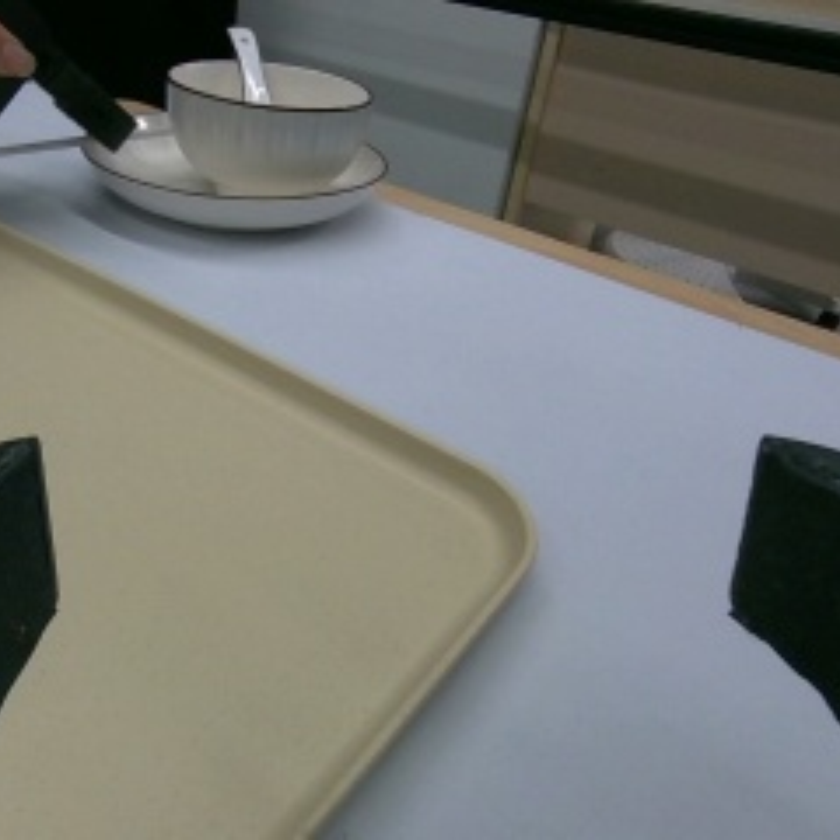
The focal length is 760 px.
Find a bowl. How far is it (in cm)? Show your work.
Pixel: (281, 148)
Edge pixels: (173, 122), (365, 135)
Span in the image = √((365 − 173)² + (135 − 122)²) = 192 px
Physical span ≈ 10.3 cm
Depth = focal length × physical span / span in the image = 760 × 10.3 / 192 = 40.8 cm
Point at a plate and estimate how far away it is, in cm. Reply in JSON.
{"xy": [232, 215], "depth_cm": 39.1}
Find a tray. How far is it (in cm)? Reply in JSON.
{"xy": [295, 551], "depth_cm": 22.2}
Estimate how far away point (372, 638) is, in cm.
19.9
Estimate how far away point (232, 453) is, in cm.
25.6
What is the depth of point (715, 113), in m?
1.20
